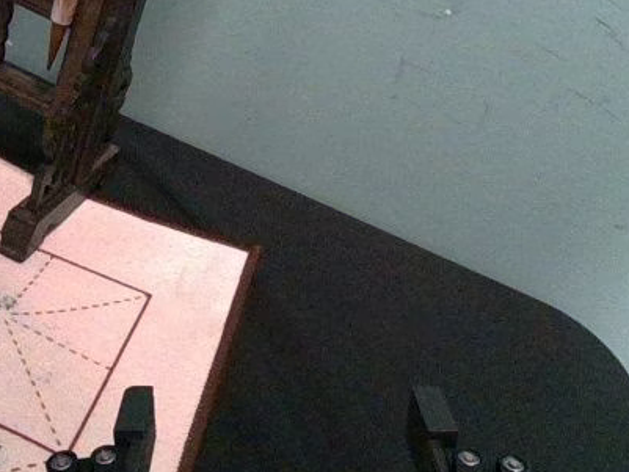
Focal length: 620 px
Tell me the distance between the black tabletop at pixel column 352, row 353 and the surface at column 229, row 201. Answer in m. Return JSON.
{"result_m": 0.125}

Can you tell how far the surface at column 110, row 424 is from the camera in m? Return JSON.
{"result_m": 0.230}

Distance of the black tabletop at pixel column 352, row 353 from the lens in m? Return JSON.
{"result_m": 0.328}

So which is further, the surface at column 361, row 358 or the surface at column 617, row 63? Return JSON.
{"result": "surface at column 617, row 63"}

